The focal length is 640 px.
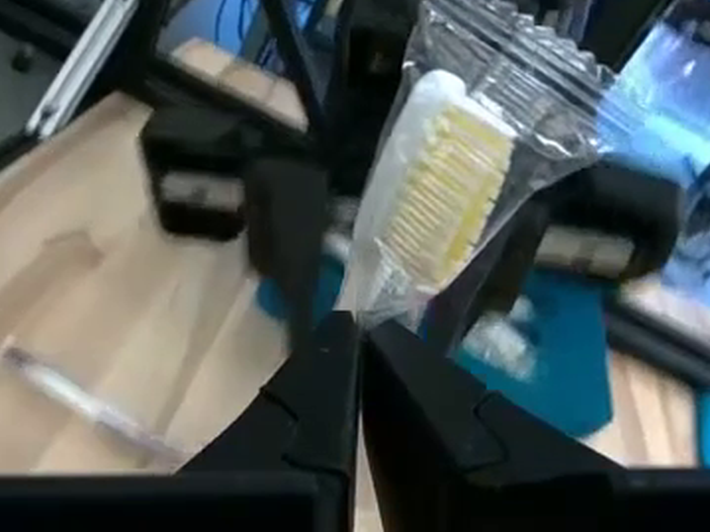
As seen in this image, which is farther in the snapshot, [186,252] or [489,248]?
[186,252]

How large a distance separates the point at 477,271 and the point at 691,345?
1.845 feet

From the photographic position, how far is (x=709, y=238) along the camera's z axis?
3180 mm

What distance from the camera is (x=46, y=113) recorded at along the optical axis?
47.8 cm

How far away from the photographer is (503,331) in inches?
20.56

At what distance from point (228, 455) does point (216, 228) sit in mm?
205

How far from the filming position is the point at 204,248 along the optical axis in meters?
0.469

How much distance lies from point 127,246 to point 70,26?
0.260 meters

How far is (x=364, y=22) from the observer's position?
191mm

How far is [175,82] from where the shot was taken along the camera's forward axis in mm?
589

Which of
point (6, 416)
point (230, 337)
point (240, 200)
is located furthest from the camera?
point (230, 337)

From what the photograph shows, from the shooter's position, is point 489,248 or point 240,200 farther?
point 240,200

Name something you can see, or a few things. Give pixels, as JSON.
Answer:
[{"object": "clear-wrapped yellow-bristled toothbrush", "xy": [449, 180]}]

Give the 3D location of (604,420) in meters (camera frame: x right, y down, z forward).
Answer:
(0.159, 0.098, 0.431)

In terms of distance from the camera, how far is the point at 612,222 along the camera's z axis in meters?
0.218

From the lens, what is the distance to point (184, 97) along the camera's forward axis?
23.02 inches

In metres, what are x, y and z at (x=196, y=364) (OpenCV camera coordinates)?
(-0.097, 0.060, 0.391)

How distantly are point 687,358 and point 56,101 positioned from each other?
61.8cm
